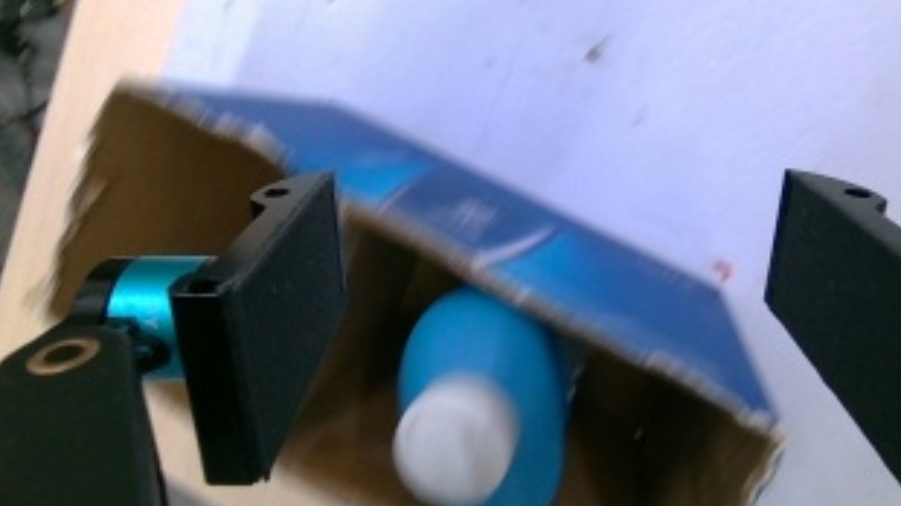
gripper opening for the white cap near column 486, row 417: 3.3 cm
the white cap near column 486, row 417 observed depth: 17.5 cm
